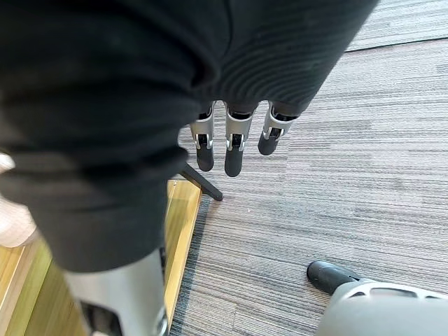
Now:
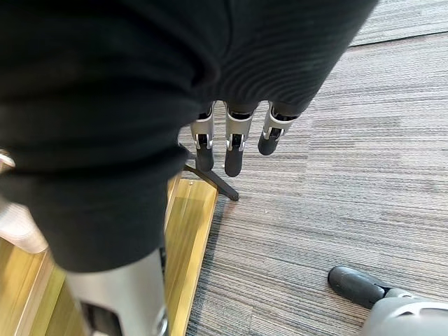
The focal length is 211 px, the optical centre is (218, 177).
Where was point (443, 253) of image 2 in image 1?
[411, 245]
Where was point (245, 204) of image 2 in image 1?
[228, 204]
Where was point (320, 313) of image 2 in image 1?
[301, 306]
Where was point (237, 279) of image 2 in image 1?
[221, 277]
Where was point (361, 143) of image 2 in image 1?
[336, 144]
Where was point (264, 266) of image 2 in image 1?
[247, 263]
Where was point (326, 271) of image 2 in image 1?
[305, 266]
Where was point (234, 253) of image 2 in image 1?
[218, 251]
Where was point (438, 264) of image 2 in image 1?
[407, 256]
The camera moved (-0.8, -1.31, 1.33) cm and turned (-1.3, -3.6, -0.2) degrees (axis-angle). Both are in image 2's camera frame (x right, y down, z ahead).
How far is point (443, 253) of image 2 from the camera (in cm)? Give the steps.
Same point in image 1: (411, 245)
Lens distortion: too large to triangulate
Depth by eye ≈ 42.8 cm
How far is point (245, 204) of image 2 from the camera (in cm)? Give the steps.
Same point in image 1: (228, 204)
Lens distortion: small
Without the rotation = (228, 204) rotated by (1.3, 3.6, 0.2) degrees = (241, 199)
Disparity in y = 199 - 204 = -5 px, too small to triangulate
Depth by eye ≈ 64.6 cm
